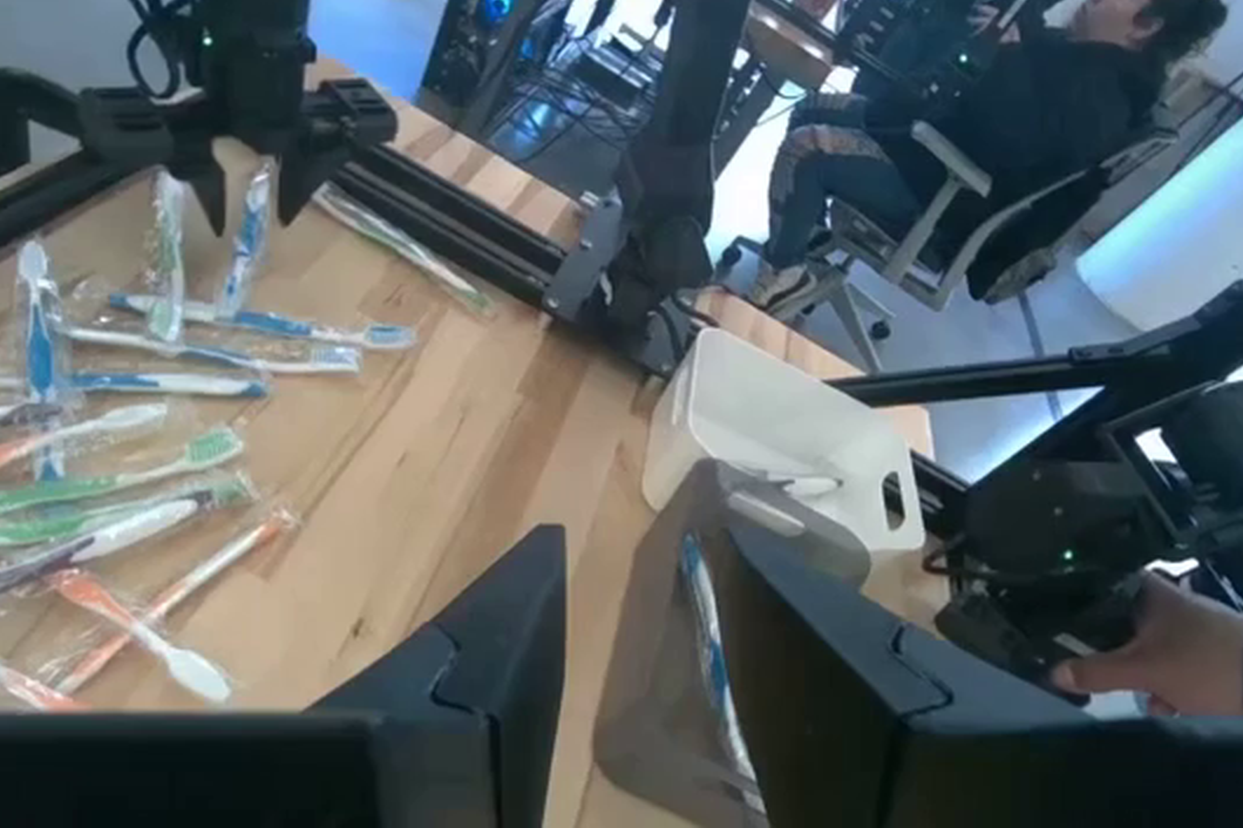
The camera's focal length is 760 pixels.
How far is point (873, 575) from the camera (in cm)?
61.4
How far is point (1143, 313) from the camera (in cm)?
378.1
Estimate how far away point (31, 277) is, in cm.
43.5
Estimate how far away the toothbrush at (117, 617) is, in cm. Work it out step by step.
Real size ≈ 9.6 cm
Opposite edges: (57, 575), (228, 696)
Apparent size = √((228 - 57)² + (696 - 575)²) = 209 px
Distance = focal length · real size / apparent size = 760 · 9.6 / 209 = 34.9 cm
